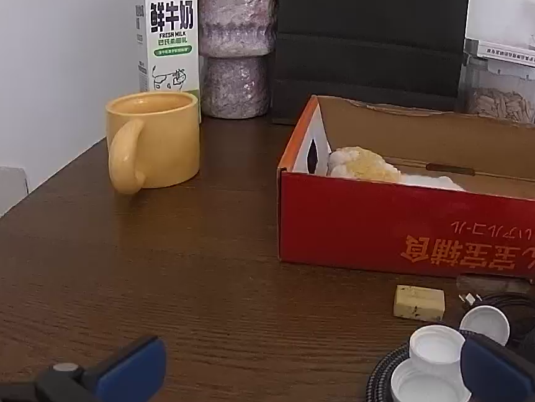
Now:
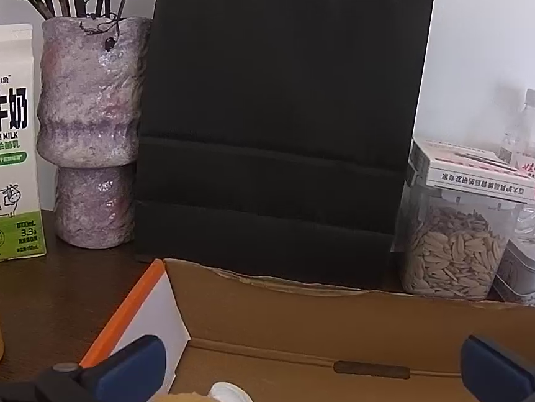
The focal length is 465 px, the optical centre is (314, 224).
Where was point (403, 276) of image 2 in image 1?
hidden
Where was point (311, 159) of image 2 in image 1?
[399, 46]
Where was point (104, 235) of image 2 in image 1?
[245, 108]
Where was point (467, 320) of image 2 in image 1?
[508, 136]
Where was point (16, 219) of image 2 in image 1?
hidden
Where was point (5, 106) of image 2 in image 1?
[177, 13]
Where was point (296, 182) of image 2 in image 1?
[389, 62]
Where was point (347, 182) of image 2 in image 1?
[423, 61]
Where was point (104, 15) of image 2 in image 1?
out of view
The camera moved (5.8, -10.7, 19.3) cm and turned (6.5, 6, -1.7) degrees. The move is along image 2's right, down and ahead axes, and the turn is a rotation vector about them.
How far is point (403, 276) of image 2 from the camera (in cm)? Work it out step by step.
In image 1: hidden, so can't triangulate
Depth: about 46.7 cm
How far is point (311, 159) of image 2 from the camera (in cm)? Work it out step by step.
In image 1: (399, 46)
Lens distortion: too large to triangulate
Depth: about 41.7 cm
